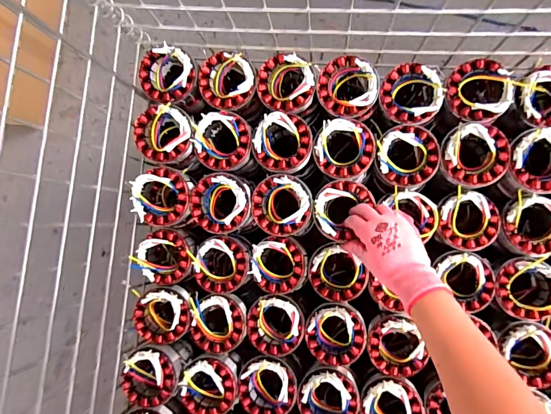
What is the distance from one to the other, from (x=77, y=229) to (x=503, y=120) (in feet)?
2.054

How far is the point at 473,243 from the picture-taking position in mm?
542

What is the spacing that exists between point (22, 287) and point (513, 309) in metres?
0.617

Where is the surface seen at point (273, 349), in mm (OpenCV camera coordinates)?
(-3, 210, 571)

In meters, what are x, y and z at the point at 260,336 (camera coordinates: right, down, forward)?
(-0.023, 0.194, 0.578)

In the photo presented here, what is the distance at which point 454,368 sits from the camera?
0.353 metres

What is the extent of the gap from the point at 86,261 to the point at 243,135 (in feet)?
0.866

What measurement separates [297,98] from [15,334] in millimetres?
433

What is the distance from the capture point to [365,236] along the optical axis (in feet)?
1.562

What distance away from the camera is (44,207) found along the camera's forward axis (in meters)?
0.397

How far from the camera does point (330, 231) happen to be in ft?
1.716

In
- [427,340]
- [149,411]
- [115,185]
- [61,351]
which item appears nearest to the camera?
[427,340]

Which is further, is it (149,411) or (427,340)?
(149,411)

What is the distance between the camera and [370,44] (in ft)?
3.189

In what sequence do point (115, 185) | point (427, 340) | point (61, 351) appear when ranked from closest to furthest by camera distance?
point (427, 340) < point (61, 351) < point (115, 185)

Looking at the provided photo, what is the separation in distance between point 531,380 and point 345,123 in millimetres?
443

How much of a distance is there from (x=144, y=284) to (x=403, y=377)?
42.5 centimetres

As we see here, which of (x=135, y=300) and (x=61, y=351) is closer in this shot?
(x=61, y=351)

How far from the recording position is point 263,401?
577 millimetres

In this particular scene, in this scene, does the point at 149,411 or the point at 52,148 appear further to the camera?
the point at 149,411

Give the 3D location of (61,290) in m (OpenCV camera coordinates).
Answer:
(-0.244, 0.095, 0.437)

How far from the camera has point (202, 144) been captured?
54.4 cm

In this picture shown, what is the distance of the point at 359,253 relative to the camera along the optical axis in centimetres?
50.4
